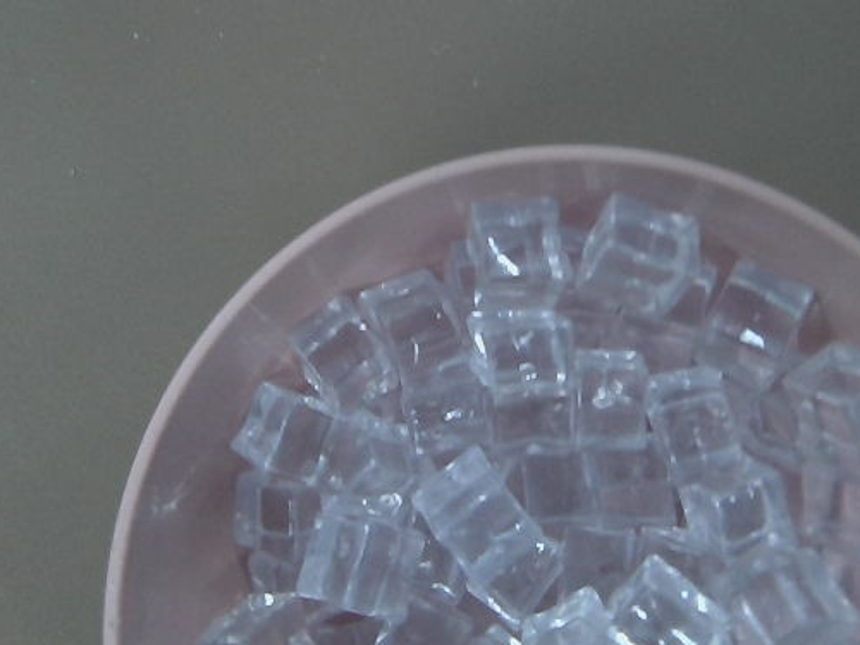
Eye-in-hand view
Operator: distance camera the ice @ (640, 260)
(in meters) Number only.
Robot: 0.198
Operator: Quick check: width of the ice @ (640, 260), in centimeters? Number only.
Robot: 2.7
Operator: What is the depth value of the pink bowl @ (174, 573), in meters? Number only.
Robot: 0.188
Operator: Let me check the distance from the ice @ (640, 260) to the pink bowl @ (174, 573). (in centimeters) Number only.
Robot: 13.4
